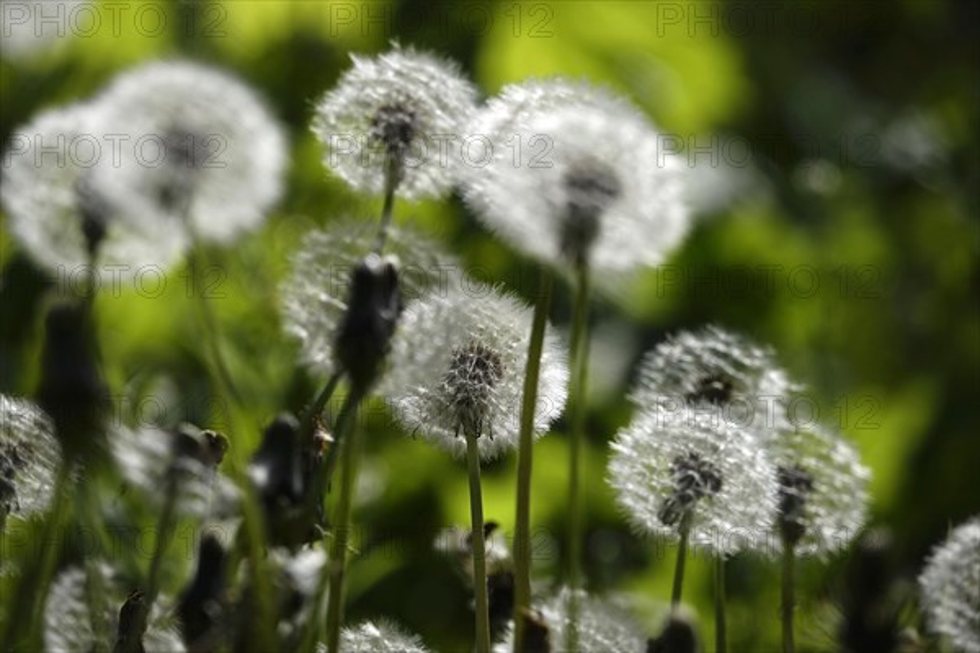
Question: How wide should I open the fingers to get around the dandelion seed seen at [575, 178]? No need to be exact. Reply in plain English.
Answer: 0.05 m, roughly.

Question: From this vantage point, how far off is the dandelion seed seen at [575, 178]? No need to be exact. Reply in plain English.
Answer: Close to 0.51 m.

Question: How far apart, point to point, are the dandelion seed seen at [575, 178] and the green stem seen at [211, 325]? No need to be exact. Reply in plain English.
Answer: ~0.09 m

